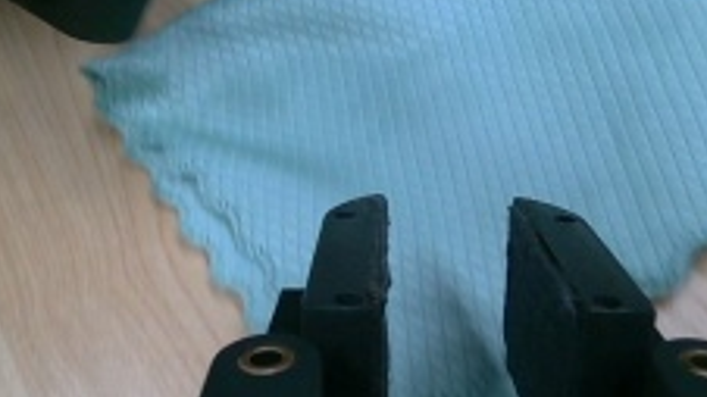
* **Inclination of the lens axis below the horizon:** 55 deg
